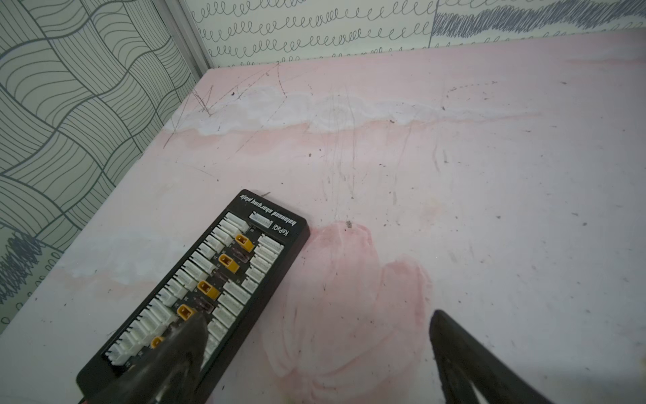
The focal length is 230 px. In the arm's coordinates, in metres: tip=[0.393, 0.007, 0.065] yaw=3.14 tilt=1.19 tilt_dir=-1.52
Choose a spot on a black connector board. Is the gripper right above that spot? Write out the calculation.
Black connector board: pixel (223, 281)
Spot straight below the gripper: (331, 347)
Offset right in the image ~ -0.067 m
Offset up in the image ~ 0.034 m
Image right, in the arm's axes = (cos(yaw), sin(yaw)) = (cos(3.14), sin(3.14)) = (-1.000, 0.002)
Image up, in the arm's axes = (-sin(yaw), cos(yaw)) = (-0.002, -1.000)
Move = offset right * image right + offset up * image up = -0.067 * (-1.000, 0.002) + 0.034 * (-0.002, -1.000) = (0.067, -0.034) m
Goal = tip + move = (0.393, 0.007) + (0.067, -0.034) = (0.460, -0.027) m
Distance to move = sqrt(0.067**2 + (-0.034)**2) = 0.075 m
Lined up (within 0.02 m)? 0.075 >= 0.02, so no
